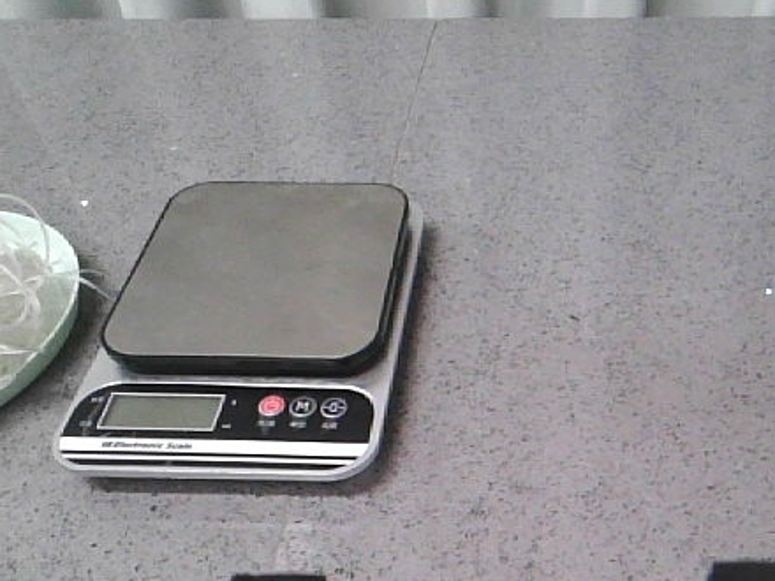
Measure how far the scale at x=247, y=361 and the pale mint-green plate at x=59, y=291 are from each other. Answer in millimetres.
Looks like 128 mm.
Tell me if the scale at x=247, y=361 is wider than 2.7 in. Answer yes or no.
yes
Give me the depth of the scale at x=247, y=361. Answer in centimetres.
40.7 cm, roughly.
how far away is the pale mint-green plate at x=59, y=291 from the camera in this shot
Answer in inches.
18.0 in from the camera.
